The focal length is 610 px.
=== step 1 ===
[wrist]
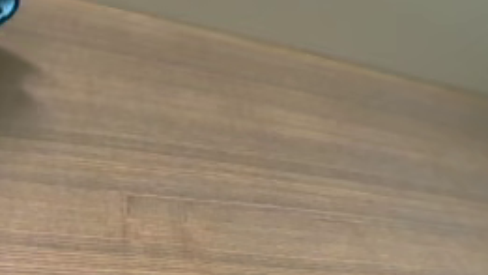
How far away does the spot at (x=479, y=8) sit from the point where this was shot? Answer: 67.7 centimetres
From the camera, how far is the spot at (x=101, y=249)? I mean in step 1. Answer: 33.9 centimetres
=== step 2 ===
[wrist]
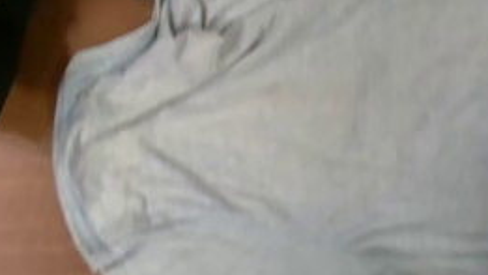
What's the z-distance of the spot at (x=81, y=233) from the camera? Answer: 41.6 centimetres
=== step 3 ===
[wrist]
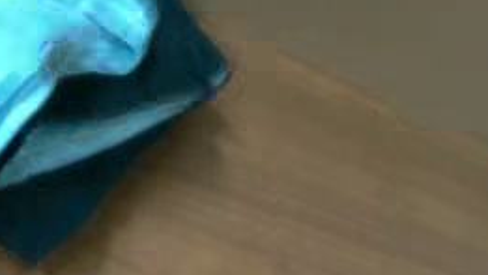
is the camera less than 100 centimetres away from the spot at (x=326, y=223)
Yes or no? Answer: yes
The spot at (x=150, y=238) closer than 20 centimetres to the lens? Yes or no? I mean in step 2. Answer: no
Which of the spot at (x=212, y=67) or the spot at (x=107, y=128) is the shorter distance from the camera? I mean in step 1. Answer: the spot at (x=107, y=128)
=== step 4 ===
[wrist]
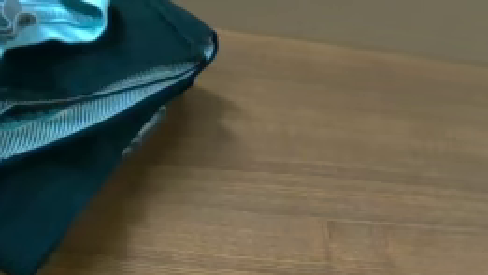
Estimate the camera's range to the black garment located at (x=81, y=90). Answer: 33.1 centimetres
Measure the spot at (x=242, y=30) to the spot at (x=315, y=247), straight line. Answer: 30.7 centimetres
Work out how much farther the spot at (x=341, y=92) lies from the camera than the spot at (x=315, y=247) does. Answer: 16.7 centimetres
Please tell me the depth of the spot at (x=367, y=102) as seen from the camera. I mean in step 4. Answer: 52.6 centimetres
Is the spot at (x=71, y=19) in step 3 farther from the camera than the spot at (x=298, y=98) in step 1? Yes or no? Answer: no
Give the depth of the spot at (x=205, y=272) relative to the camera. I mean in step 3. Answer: 43.0 centimetres
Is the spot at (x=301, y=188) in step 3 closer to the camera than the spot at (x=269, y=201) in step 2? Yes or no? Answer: no
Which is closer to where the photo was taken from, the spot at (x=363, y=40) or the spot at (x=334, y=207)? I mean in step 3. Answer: the spot at (x=334, y=207)
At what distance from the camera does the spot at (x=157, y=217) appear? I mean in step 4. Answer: 36.9 centimetres
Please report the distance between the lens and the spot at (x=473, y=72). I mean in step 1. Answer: 73.4 centimetres
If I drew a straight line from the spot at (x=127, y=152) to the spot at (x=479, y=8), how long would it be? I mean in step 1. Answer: 46.3 centimetres
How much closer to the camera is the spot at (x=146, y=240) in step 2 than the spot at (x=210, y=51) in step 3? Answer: 7.4 centimetres
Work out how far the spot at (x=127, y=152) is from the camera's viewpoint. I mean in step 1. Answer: 41.7 centimetres
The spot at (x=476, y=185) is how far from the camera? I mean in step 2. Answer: 44.0 centimetres
